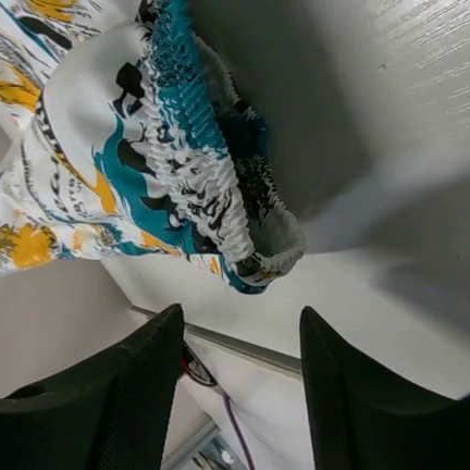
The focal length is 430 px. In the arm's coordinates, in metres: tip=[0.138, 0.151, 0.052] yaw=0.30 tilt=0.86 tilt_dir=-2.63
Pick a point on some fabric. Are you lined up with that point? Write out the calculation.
Fabric: at (137, 158)
Spot straight below the gripper: (321, 248)
Error right in the image ≈ -0.041 m
Error up in the image ≈ 0.045 m
Image right, in the arm's axes = (cos(yaw), sin(yaw)) = (cos(0.30), sin(0.30)) = (0.955, 0.296)
Image up, in the arm's axes = (-sin(yaw), cos(yaw)) = (-0.296, 0.955)
Move = error right * image right + error up * image up = -0.041 * (0.955, 0.296) + 0.045 * (-0.296, 0.955) = (-0.052, 0.031) m
New position = tip + move = (0.138, 0.151) + (-0.052, 0.031) = (0.086, 0.182) m
Distance to move = sqrt((-0.052)^2 + 0.031^2) = 0.061 m
Lined up (within 0.02 m)? 0.061 >= 0.02, so no
